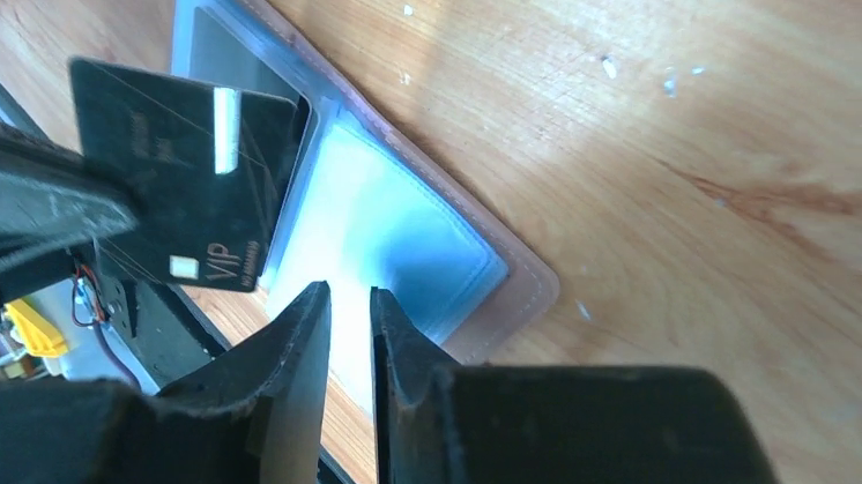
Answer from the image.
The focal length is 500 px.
Question: Project the fingertip-to-glossy black card vector onto the approach axis: how long is it? Give it in centimeters. Answer in a sentence.
Answer: Looking down the gripper's axis, the fingertips are behind the glossy black card by 2.8 cm.

Question: Quick one: is the glossy black card leftward of the tool tip? Write 1 for yes and 0 for no.
Answer: 1

